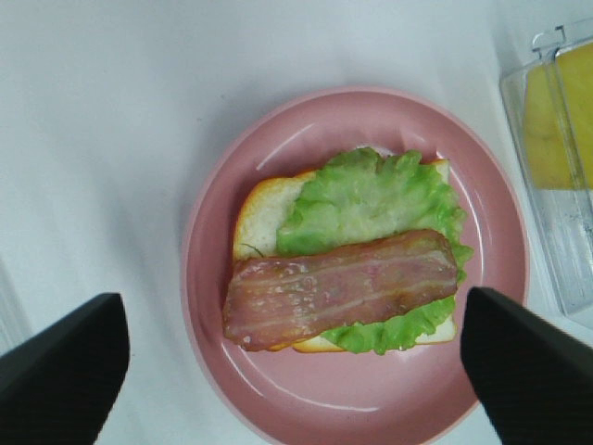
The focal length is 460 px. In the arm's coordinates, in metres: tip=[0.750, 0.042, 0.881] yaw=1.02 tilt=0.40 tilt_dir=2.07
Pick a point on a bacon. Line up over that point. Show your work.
Bacon: pixel (283, 301)
Going straight down, the gripper lands at: (240, 254)
Offset right in the picture ≈ 0.022 m
Offset up in the picture ≈ -0.024 m
Picture right, in the arm's axes = (cos(yaw), sin(yaw)) = (cos(1.02), sin(1.02)) = (0.523, 0.852)
Picture up, in the arm's axes = (-sin(yaw), cos(yaw)) = (-0.852, 0.523)
Move = offset right × picture right + offset up × picture up = 0.022 × (0.523, 0.852) + (-0.024) × (-0.852, 0.523) = (0.032, 0.006) m
Target = tip + move = (0.750, 0.042) + (0.032, 0.006) = (0.782, 0.048) m
Length of the move = √(0.032² + 0.006²) = 0.033 m
Lined up to begin with (within 0.02 m)? 0.033 ≥ 0.02, so no
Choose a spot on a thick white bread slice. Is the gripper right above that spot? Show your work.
Thick white bread slice: pixel (266, 206)
Going straight down, the gripper lands at: (240, 254)
Offset right in the picture ≈ 0.013 m
Offset up in the picture ≈ 0.026 m
Picture right, in the arm's axes = (cos(yaw), sin(yaw)) = (cos(1.02), sin(1.02)) = (0.523, 0.852)
Picture up, in the arm's axes = (-sin(yaw), cos(yaw)) = (-0.852, 0.523)
Move = offset right × picture right + offset up × picture up = 0.013 × (0.523, 0.852) + 0.026 × (-0.852, 0.523) = (-0.015, 0.025) m
Target = tip + move = (0.750, 0.042) + (-0.015, 0.025) = (0.735, 0.067) m
Length of the move = √((-0.015)² + 0.025²) = 0.029 m
Lined up (within 0.02 m)? 0.029 ≥ 0.02, so no
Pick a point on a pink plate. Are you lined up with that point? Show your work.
Pink plate: pixel (345, 398)
Going straight down, the gripper lands at: (240, 254)
Offset right in the picture ≈ 0.068 m
Offset up in the picture ≈ -0.091 m
Picture right, in the arm's axes = (cos(yaw), sin(yaw)) = (cos(1.02), sin(1.02)) = (0.523, 0.852)
Picture up, in the arm's axes = (-sin(yaw), cos(yaw)) = (-0.852, 0.523)
Move = offset right × picture right + offset up × picture up = 0.068 × (0.523, 0.852) + (-0.091) × (-0.852, 0.523) = (0.113, 0.010) m
Target = tip + move = (0.750, 0.042) + (0.113, 0.010) = (0.863, 0.052) m
Length of the move = √(0.113² + 0.010²) = 0.113 m
Lined up (within 0.02 m)? 0.113 ≥ 0.02, so no
